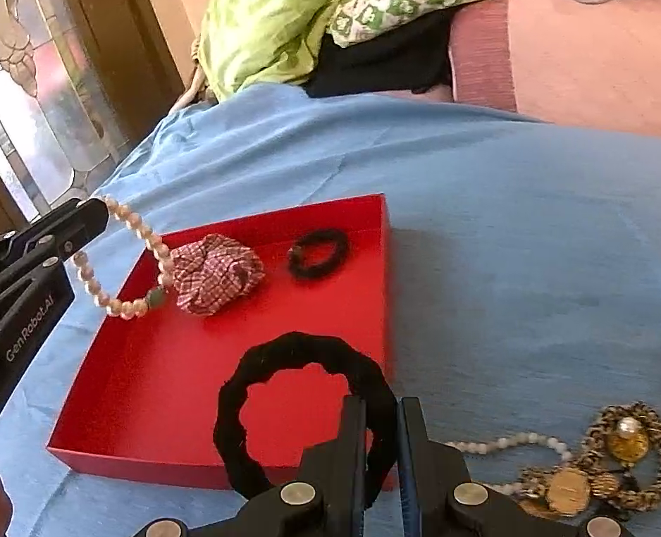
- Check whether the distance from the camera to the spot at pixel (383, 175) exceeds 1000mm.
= Nope
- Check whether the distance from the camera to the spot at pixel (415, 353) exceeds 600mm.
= Nope
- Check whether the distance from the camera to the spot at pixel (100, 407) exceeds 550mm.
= Nope
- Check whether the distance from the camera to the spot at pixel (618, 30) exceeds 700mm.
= Nope
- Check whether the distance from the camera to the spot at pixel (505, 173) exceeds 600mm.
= Nope
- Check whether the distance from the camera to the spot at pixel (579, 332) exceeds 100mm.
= Yep
